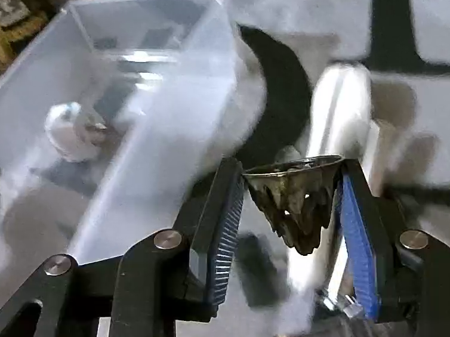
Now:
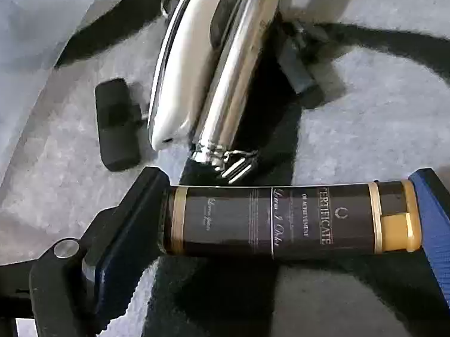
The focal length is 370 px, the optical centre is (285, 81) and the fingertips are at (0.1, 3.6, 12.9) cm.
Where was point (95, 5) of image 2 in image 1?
[208, 151]
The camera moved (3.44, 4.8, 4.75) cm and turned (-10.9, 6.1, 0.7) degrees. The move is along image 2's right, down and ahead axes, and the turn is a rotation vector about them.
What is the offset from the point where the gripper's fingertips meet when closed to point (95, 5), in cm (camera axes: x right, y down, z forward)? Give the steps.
Match in image 1: (208, 151)
Lens distortion: too large to triangulate
Estimated depth ≈ 19.7 cm
Right of the camera ≈ -11.4 cm
Down from the camera ≈ -4.6 cm
From the fingertips = (right, down, depth) - fingertips = (-11.4, -4.6, 19.7) - (0.1, 3.6, 12.9) = (-11.5, -8.2, 6.8) cm
Between the fingers? no
